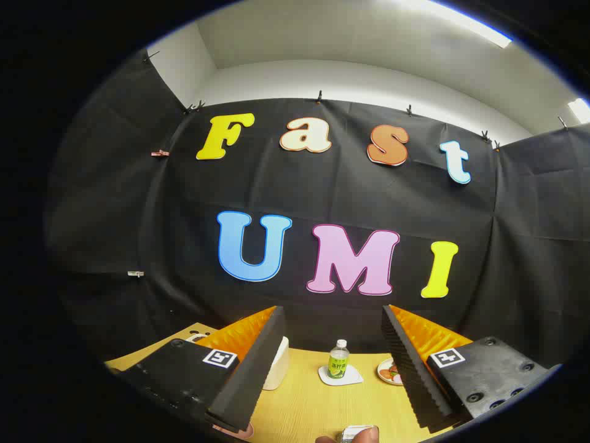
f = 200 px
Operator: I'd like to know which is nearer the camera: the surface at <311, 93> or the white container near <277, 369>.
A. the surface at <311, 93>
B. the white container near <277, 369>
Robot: B. the white container near <277, 369>
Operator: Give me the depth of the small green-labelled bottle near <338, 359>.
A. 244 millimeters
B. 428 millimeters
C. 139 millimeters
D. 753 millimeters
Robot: B. 428 millimeters
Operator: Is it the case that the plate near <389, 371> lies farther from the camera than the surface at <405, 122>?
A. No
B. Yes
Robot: A. No
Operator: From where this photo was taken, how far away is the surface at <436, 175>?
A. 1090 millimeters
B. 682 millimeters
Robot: B. 682 millimeters
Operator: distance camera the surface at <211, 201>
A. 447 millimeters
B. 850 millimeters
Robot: B. 850 millimeters
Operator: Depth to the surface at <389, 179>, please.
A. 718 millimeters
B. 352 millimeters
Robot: A. 718 millimeters
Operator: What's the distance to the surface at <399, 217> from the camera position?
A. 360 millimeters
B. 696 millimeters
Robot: B. 696 millimeters
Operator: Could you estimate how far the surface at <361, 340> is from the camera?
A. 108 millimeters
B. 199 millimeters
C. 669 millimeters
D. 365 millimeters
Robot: C. 669 millimeters
